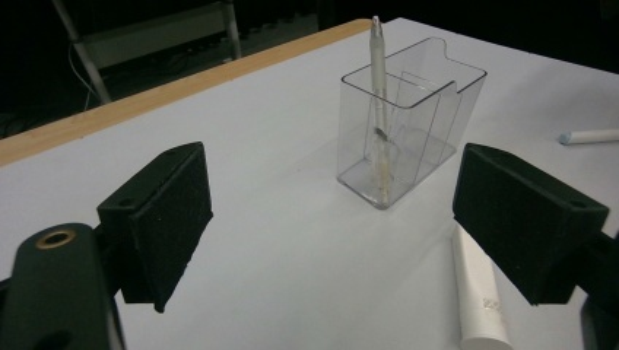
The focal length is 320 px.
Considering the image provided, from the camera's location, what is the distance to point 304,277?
231 millimetres

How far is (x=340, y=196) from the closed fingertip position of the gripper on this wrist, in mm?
180

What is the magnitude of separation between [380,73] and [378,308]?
0.174 meters

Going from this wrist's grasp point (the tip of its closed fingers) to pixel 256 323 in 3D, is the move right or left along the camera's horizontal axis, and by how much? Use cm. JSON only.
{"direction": "left", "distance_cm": 4.5}

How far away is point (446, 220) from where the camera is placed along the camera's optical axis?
265 millimetres

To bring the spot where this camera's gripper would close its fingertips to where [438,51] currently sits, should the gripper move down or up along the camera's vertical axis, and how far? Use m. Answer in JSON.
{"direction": "up", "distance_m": 0.118}

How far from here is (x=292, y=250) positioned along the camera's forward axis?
248 millimetres

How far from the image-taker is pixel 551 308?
209 mm

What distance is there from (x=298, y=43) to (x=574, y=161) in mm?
479

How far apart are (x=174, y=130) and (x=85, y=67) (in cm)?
147.1

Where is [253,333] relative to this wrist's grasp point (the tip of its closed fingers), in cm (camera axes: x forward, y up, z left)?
(9.1, -10.0, 4.6)

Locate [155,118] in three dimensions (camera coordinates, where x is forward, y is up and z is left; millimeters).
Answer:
(390, 70, 191)

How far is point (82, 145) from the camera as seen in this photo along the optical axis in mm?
356

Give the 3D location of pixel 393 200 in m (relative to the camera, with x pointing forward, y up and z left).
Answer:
(0.276, -0.022, -0.073)

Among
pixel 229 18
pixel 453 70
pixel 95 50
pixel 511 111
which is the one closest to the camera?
pixel 453 70

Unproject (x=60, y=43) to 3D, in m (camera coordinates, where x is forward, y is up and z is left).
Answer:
(1.428, 0.601, 1.132)

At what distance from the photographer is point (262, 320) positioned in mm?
208

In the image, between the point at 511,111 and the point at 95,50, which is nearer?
the point at 511,111

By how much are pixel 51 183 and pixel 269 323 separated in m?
0.266

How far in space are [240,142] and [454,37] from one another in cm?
45.2

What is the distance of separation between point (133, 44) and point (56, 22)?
29.9cm

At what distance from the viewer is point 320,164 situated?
32.2 centimetres

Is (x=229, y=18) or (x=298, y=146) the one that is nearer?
(x=298, y=146)

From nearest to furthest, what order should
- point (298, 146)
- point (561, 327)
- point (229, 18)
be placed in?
point (561, 327)
point (298, 146)
point (229, 18)

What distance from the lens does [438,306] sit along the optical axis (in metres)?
0.212

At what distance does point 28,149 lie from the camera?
38.0 cm

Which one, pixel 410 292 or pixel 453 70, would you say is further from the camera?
pixel 453 70
